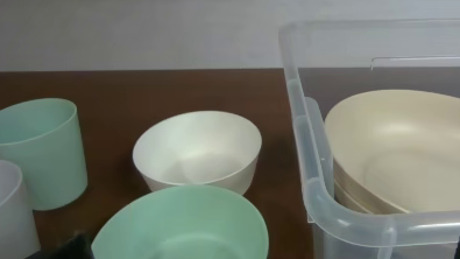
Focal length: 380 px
### The pale green cup @ (34, 120) should sit in the middle of the final image. Adding canvas is not allowed, only trimming: which side, left or right? Return JSON.
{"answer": "right"}

### Which side of the image is free of the pale green cup @ (34, 120), right or left? Return JSON.
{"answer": "right"}

